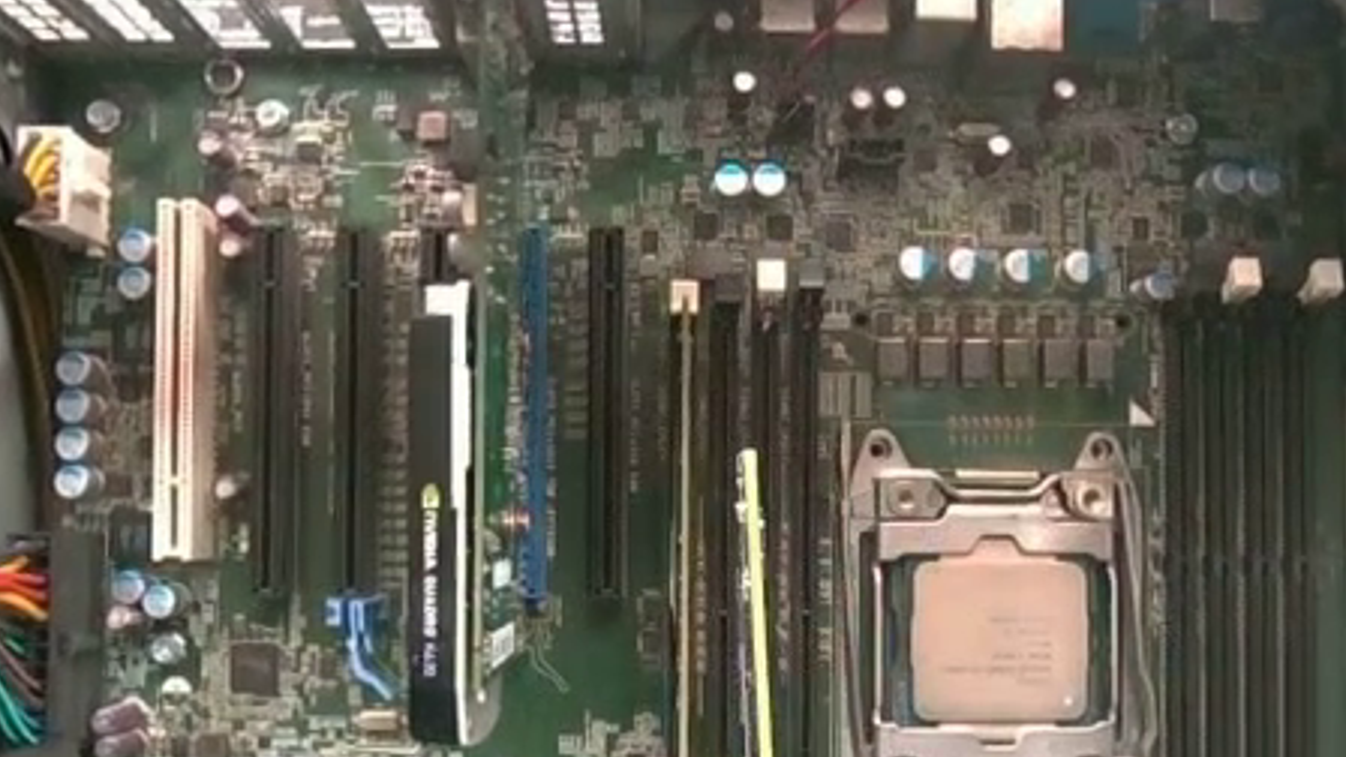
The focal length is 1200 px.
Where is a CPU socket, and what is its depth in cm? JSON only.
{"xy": [992, 581], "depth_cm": 29.0}
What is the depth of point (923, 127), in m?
0.300
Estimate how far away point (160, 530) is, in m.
0.278
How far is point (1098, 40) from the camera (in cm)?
30.0
